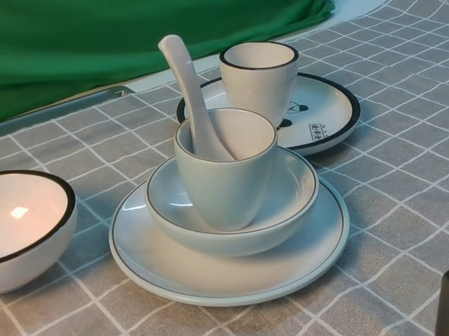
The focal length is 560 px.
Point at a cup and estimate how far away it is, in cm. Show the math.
Pixel: (225, 185)
Endpoints: (179, 169), (272, 169)
Size in pixels = 272 - 179 = 93 px
Real size: about 6.5 cm
Depth = focal length * real size / size in pixels = 560 * 6.5 / 93 = 39.1 cm
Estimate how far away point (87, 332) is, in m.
0.361
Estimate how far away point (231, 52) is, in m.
0.556
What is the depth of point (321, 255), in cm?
40.0
